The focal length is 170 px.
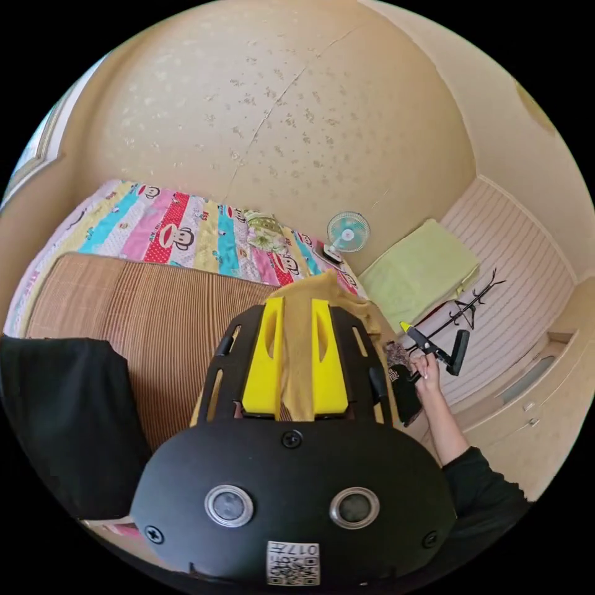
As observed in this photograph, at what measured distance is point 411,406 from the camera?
80.5 centimetres

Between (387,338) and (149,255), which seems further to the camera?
(387,338)

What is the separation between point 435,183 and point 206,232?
2616mm

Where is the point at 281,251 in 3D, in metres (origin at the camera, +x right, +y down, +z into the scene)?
(-0.137, -0.377, 1.231)

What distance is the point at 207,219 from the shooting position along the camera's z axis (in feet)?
3.147

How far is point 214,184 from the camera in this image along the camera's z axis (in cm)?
108.0

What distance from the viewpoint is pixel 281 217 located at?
150.8 cm

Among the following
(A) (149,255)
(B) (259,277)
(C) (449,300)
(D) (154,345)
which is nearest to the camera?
(D) (154,345)

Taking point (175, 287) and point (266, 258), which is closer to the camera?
point (175, 287)

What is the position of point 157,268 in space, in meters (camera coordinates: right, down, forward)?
(-0.574, -0.144, 0.560)

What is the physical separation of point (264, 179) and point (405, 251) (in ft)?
6.527

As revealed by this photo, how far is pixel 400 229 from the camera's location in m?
2.036

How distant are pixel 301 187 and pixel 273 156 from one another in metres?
0.369

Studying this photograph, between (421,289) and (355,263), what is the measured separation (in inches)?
37.34

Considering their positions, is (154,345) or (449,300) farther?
(449,300)

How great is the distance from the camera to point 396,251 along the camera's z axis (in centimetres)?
219.9

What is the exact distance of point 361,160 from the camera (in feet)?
4.076

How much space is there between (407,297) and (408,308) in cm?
14.6

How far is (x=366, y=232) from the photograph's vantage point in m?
1.447

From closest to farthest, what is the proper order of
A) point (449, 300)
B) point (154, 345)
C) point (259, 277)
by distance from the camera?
point (154, 345) < point (259, 277) < point (449, 300)

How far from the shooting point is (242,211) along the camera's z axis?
4.279 ft

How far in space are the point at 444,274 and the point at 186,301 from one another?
2542 millimetres

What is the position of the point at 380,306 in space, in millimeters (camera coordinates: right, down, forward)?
(1104, 36, 2306)
